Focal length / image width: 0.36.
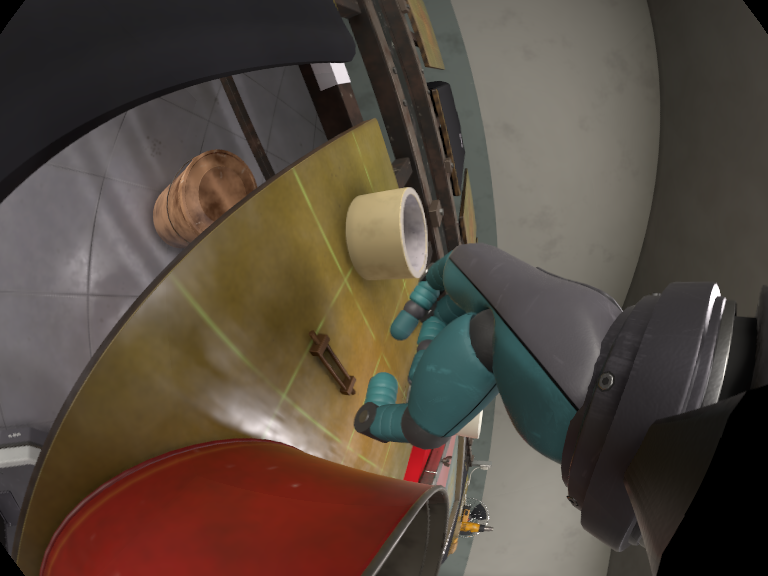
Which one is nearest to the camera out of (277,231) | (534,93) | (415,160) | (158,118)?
(277,231)

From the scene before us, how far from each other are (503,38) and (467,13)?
12.30 inches

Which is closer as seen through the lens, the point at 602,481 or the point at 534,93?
the point at 602,481

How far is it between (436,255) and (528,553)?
10.733 feet

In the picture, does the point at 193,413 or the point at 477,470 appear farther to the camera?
the point at 477,470

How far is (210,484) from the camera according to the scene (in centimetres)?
6.7

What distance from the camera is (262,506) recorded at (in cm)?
6.3

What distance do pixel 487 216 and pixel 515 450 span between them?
8.563 feet

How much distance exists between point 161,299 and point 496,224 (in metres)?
2.60

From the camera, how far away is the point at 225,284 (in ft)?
0.39

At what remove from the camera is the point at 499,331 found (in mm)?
70

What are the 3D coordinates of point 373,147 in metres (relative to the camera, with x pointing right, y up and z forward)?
(-0.011, 0.153, 0.275)

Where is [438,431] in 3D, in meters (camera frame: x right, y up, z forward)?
(0.020, -0.051, 0.089)

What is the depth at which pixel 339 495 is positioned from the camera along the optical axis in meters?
0.08

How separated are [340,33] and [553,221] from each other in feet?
8.30

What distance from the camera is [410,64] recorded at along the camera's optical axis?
1.781ft

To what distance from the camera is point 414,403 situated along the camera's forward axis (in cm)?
9.3

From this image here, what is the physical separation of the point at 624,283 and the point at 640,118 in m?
1.76

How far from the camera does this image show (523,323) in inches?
2.50

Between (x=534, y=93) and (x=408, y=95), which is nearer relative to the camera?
(x=408, y=95)

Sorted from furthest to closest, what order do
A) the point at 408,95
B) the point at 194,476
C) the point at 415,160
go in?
1. the point at 408,95
2. the point at 415,160
3. the point at 194,476

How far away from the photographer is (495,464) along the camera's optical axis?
2.54 metres

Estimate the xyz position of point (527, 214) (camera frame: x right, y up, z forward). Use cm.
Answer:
(127.9, 65.5, 218.7)
